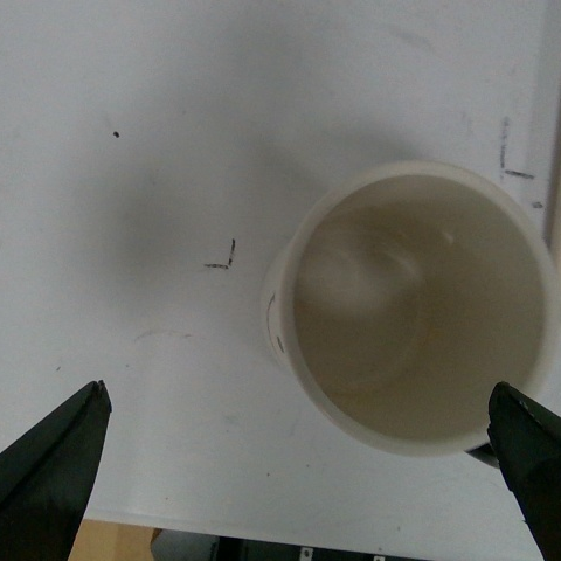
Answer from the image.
Left of the end effector or right of it, where's the mug at (411, 304)? Answer: Looks like right.
In this picture, how far from the camera is the mug at (411, 304)? No need to be exact. Answer: The camera is 23 centimetres from the mug at (411, 304).
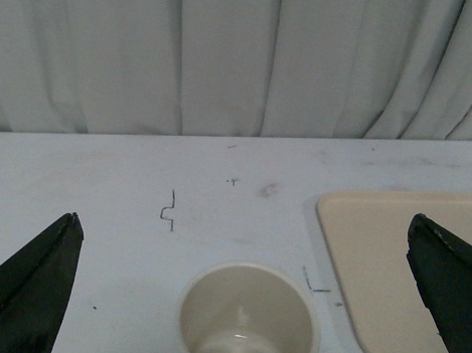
Left of the end effector or right of it, where's the mug at (249, 323)? Answer: Looks like right.
In this picture, how far from the camera is the mug at (249, 323)? No need to be exact. Answer: The camera is 34 centimetres from the mug at (249, 323).
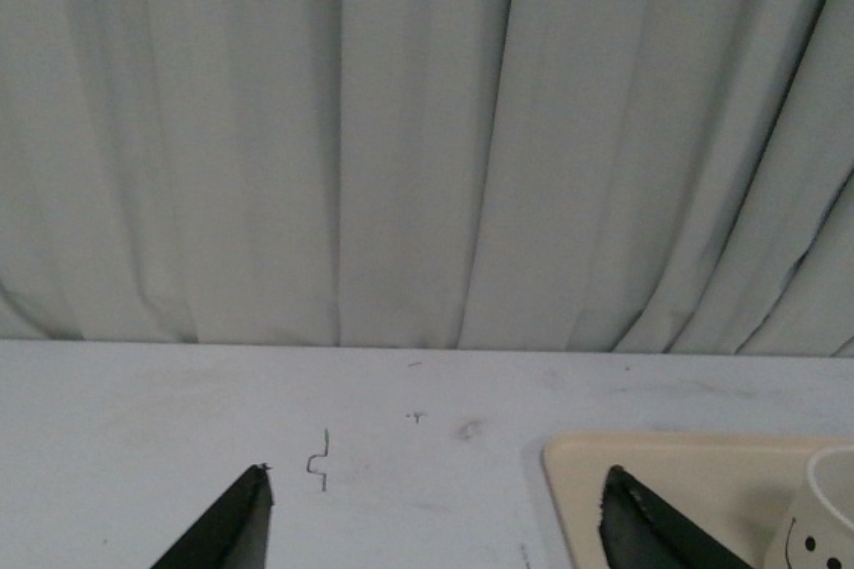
Left of the end effector or right of it, where's the mug at (822, 539)? Answer: Looks like right.
In this picture, how far from the camera is the mug at (822, 539)? No need to be exact. Answer: The camera is 33 centimetres from the mug at (822, 539).
